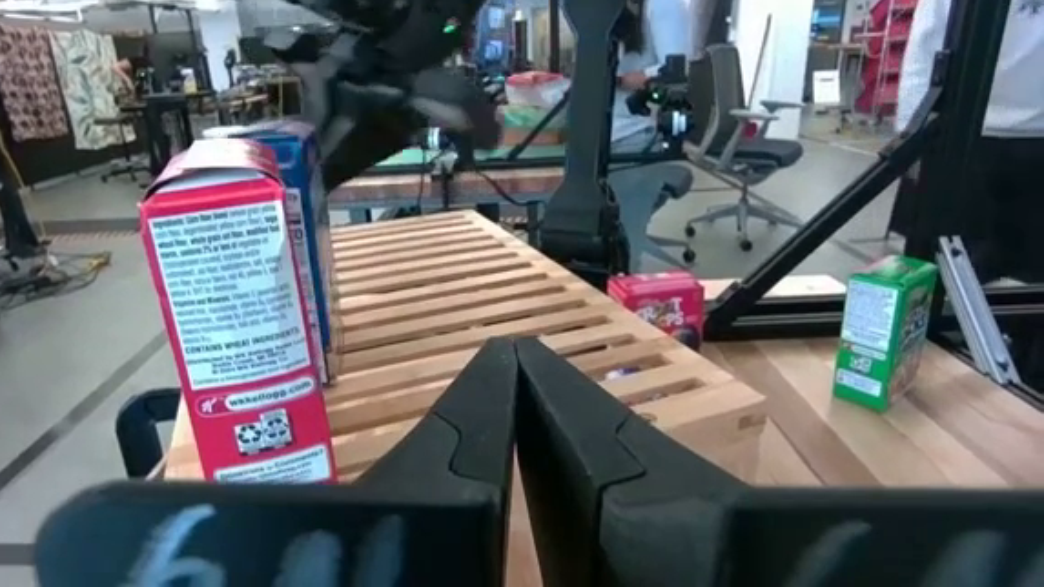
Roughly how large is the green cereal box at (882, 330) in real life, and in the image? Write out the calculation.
Actual size ~ 13.5 cm
Opposite edges: (867, 406), (898, 256)
Apparent size = sqrt((898 - 867)**2 + (406 - 256)**2) = 153 px
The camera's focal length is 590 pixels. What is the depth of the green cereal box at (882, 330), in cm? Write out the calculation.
Distance from the camera = focal length * actual size / apparent size = 590 * 13.5 / 153 = 52.1 cm
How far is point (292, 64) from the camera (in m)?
0.398
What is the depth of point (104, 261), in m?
3.884
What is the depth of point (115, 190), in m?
5.438
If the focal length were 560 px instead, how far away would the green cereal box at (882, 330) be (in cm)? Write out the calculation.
Distance from the camera = focal length * actual size / apparent size = 560 * 13.5 / 153 = 49.4 cm
